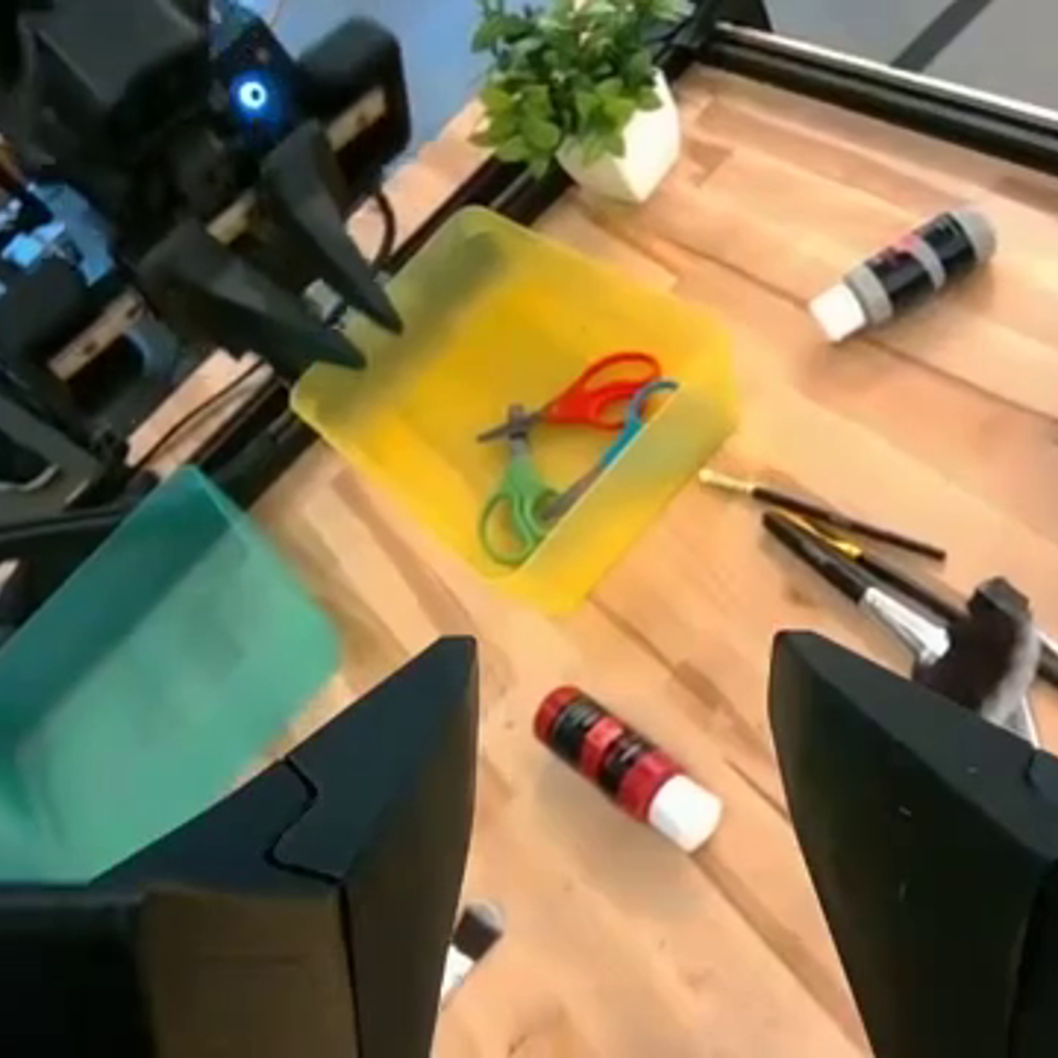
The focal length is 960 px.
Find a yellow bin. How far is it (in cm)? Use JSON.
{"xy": [515, 310], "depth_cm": 67.9}
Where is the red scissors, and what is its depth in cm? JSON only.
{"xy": [595, 401], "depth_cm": 60.0}
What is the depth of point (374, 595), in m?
0.612
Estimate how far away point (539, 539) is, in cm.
56.6
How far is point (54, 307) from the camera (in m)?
0.319
